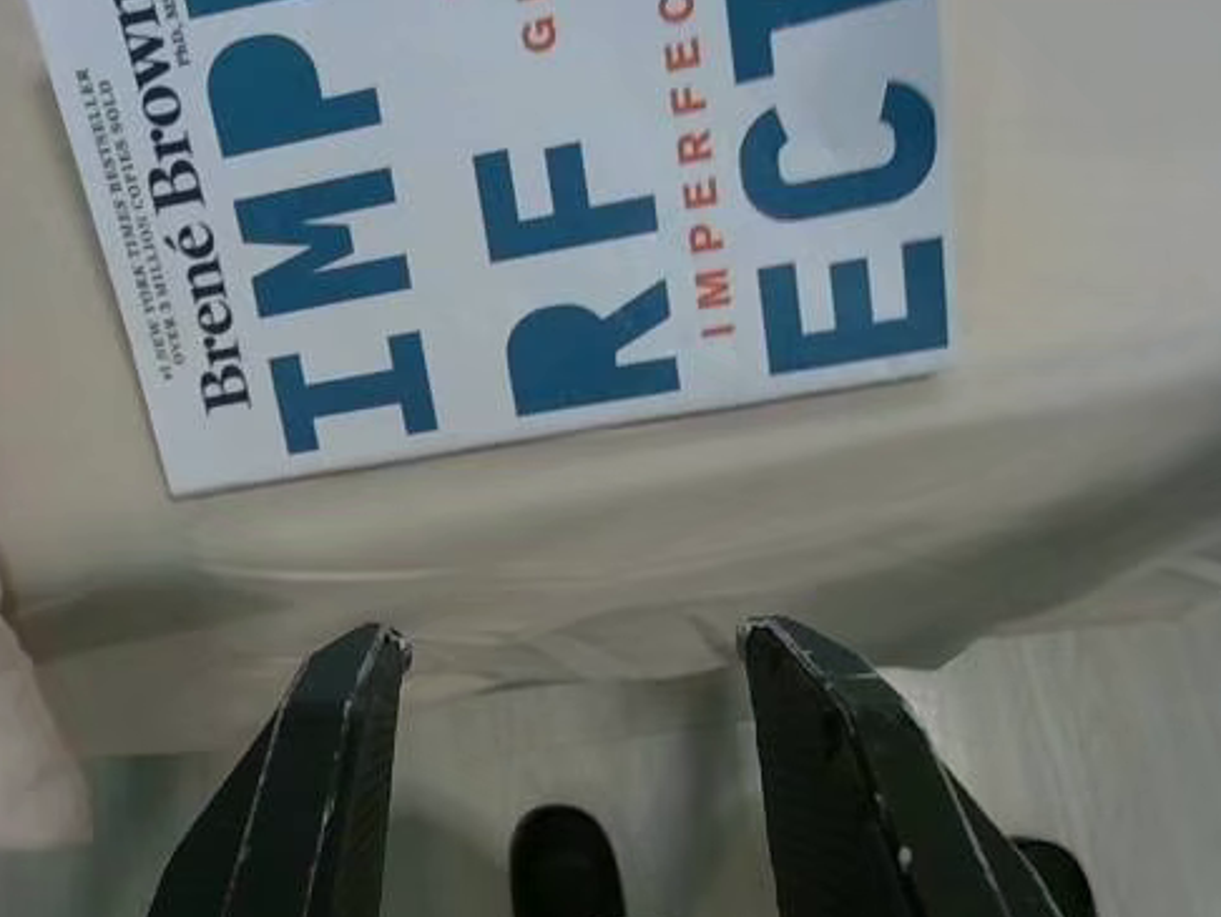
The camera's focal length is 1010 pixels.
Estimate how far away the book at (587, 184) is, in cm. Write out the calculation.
Physical size ≈ 20.5 cm
Edges: (94, 221), (948, 158)
Apparent size = √((948 - 94)² + (221 - 158)²) = 856 px
Depth = focal length × physical size / apparent size = 1010 × 20.5 / 856 = 24.2 cm
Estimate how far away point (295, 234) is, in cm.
25.0
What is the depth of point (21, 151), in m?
0.292
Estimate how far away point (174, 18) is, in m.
0.238
